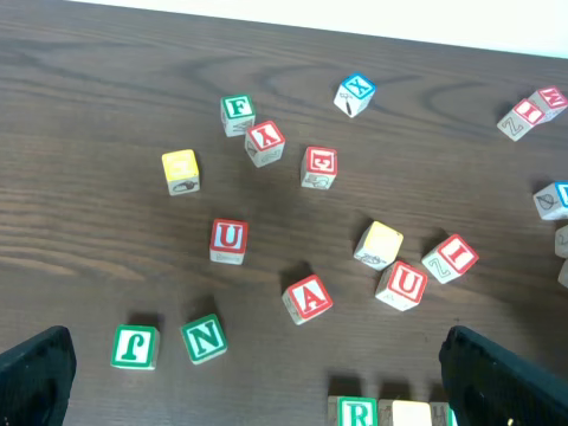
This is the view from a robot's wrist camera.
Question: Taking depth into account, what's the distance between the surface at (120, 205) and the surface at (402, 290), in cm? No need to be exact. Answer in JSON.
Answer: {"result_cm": 27}

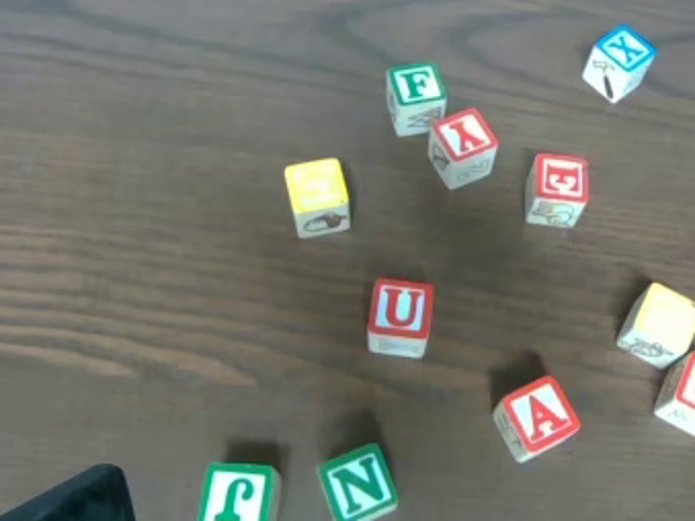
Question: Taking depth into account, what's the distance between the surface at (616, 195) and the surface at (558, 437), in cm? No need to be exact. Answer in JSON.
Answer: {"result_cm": 17}

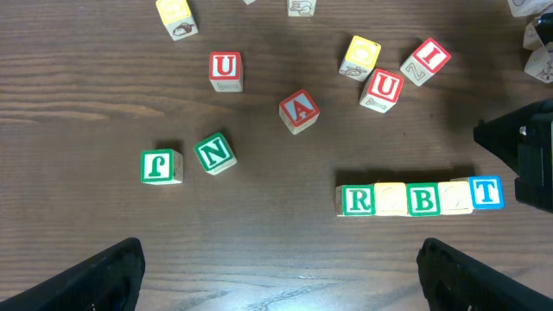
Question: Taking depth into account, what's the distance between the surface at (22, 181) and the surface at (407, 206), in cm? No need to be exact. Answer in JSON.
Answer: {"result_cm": 38}

